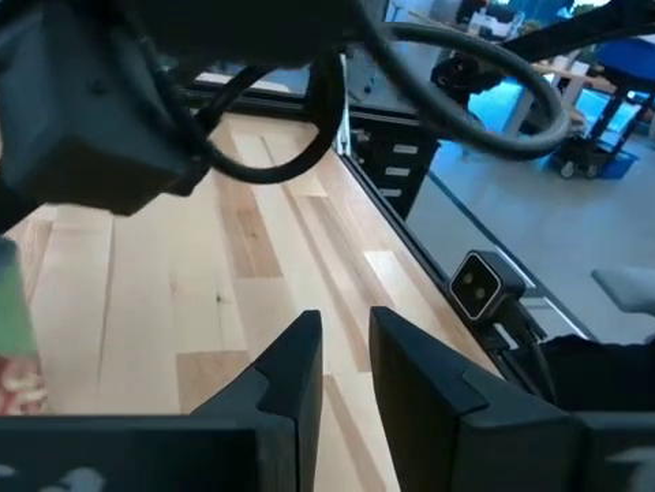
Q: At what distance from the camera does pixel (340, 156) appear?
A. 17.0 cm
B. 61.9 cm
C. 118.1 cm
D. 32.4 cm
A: B. 61.9 cm
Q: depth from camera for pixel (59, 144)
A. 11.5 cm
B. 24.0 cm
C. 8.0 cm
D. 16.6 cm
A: A. 11.5 cm
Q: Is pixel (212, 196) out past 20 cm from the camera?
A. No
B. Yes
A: B. Yes
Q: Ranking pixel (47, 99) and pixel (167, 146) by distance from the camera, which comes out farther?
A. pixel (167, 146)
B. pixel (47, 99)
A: A. pixel (167, 146)
